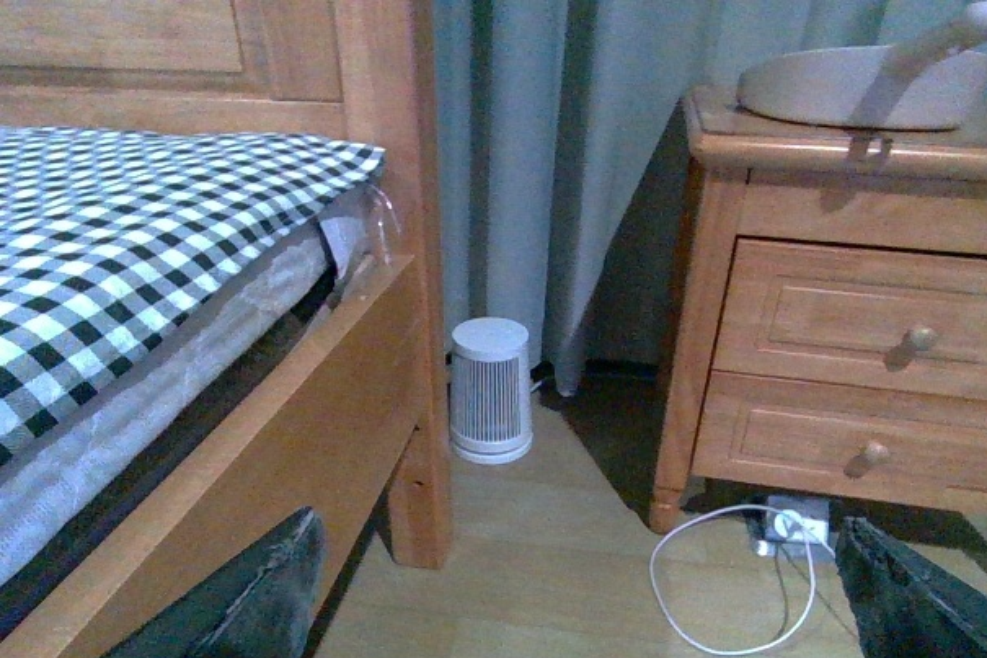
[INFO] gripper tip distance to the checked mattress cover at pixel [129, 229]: 29.6cm
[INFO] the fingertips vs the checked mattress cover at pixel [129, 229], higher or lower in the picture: lower
